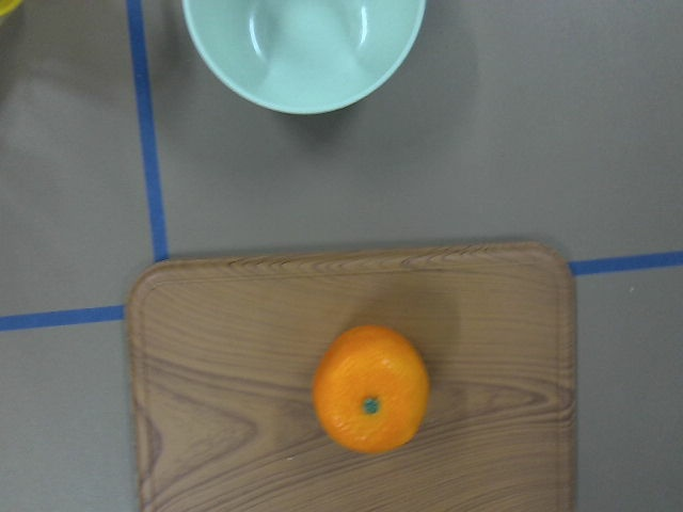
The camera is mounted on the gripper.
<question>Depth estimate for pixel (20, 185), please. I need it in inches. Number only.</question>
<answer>11.0</answer>
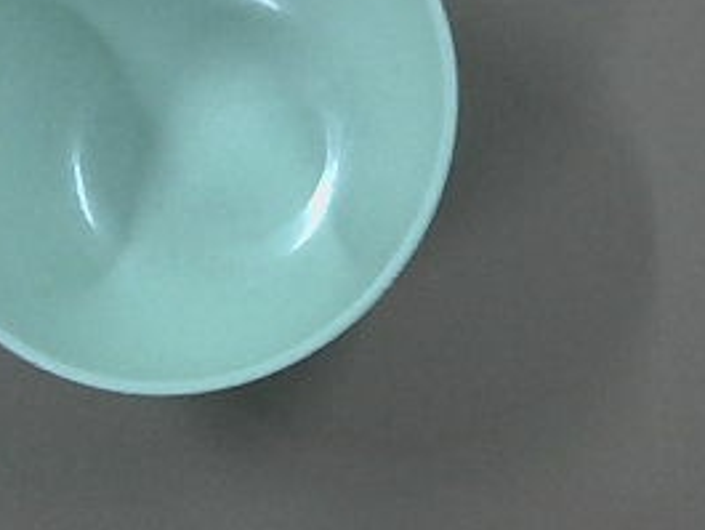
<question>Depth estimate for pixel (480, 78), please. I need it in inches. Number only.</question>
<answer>13.1</answer>
